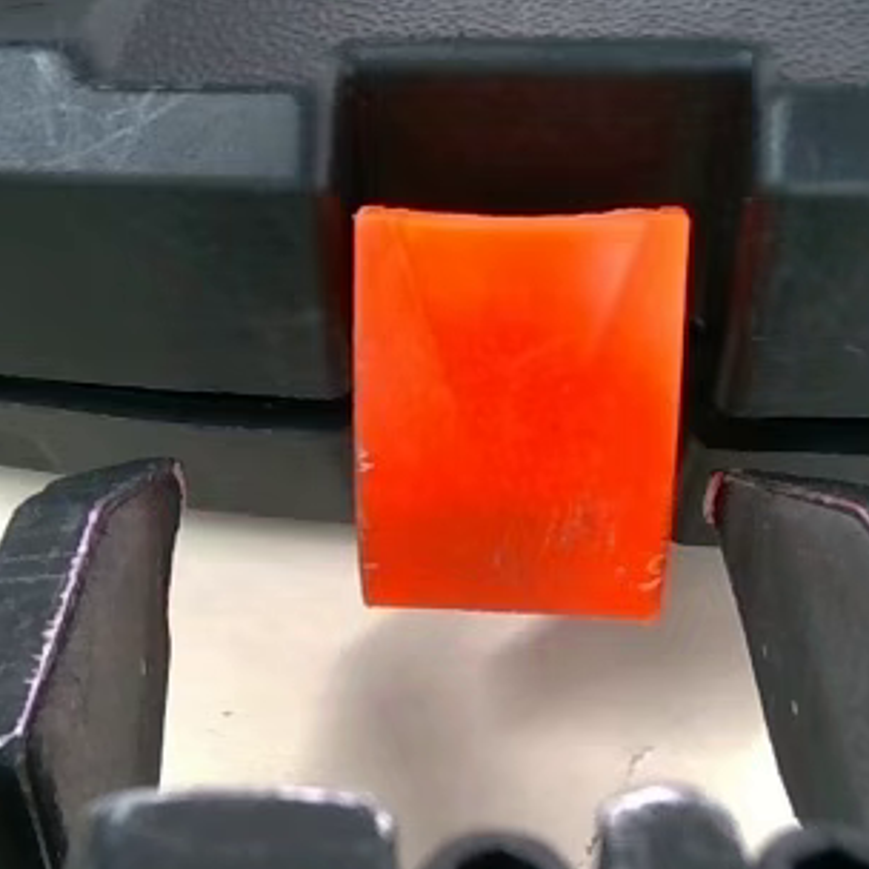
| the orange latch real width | 0.027 m |
